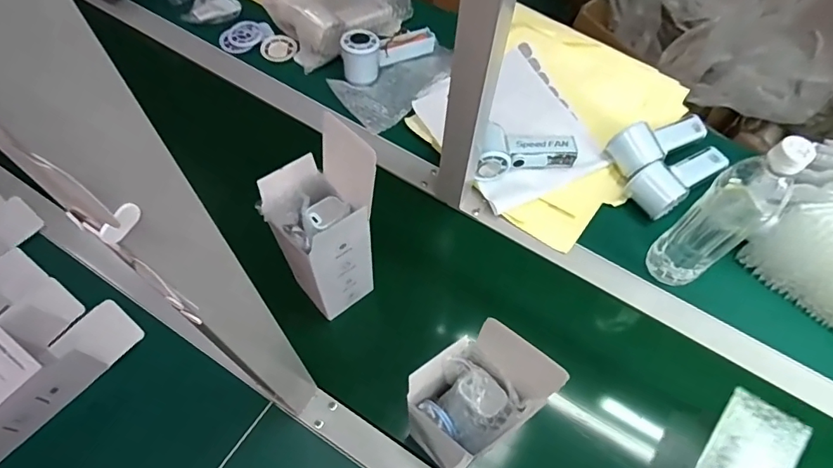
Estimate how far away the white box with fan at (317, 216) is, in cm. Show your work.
Opposite edges: (327, 112), (327, 319)
True size ≈ 21.7 cm
Size in pixels = 319 - 112 = 207 px
Focal length ≈ 480 px
Depth = focal length * true size / size in pixels = 480 * 21.7 / 207 = 50.3 cm
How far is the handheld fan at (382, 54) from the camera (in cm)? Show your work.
Opposite edges: (339, 44), (436, 44)
True size ≈ 14.9 cm
Size in pixels = 436 - 339 = 97 px
Depth = focal length * true size / size in pixels = 480 * 14.9 / 97 = 73.7 cm
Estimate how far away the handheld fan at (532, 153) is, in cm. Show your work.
Opposite edges: (480, 149), (573, 165)
True size ≈ 12.8 cm
Size in pixels = sqrt((573 - 480)^2 + (165 - 149)^2) = 94 px
Depth = focal length * true size / size in pixels = 480 * 12.8 / 94 = 65.4 cm
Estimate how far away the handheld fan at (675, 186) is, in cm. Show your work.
Opposite edges: (640, 208), (717, 148)
True size ≈ 13.3 cm
Size in pixels = sqrt((717 - 640)^2 + (208 - 148)^2) = 98 px
Depth = focal length * true size / size in pixels = 480 * 13.3 / 98 = 65.1 cm
